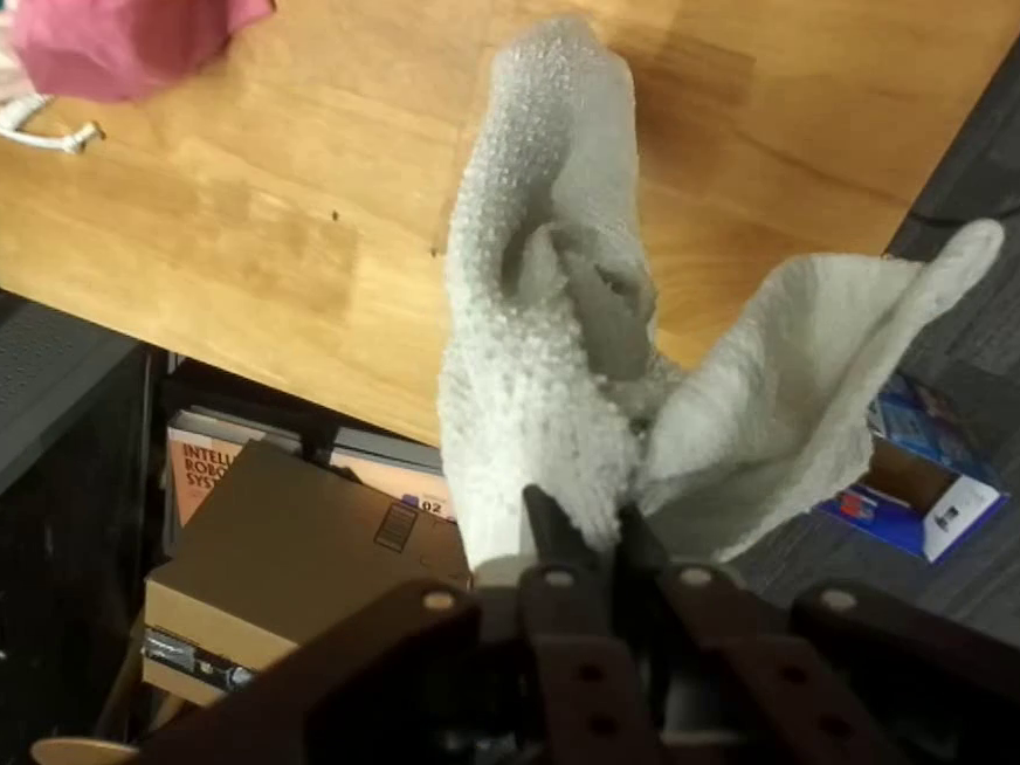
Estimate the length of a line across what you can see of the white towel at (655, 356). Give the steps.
Actual size ≈ 9.5 cm
Edge pixels: (447, 254), (867, 460)
Size in pixels = sqrt((867 - 447)^2 + (460 - 254)^2) = 468 px
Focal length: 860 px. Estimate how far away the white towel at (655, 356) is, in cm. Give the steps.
Distance = focal length * actual size / size in pixels = 860 * 9.5 / 468 = 17.5 cm
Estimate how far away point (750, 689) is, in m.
0.095
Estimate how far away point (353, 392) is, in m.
0.614
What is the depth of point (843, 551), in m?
1.816
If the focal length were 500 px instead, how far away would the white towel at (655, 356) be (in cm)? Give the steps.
Distance = focal length * actual size / size in pixels = 500 * 9.5 / 468 = 10.1 cm
